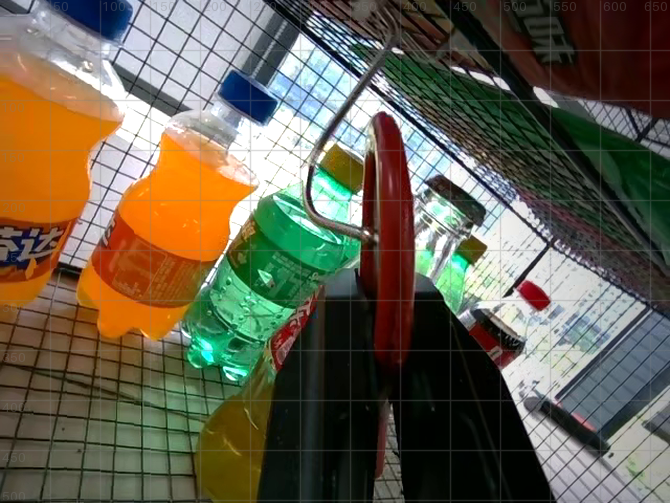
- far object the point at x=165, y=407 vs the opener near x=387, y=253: the point at x=165, y=407
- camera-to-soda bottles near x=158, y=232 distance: 22 cm
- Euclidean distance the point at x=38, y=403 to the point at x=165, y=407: 6 cm
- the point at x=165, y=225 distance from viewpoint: 22 cm
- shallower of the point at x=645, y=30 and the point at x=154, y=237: the point at x=645, y=30
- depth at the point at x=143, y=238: 23 cm
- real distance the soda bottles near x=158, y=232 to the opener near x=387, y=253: 19 cm
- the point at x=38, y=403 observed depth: 19 cm
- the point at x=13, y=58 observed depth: 17 cm
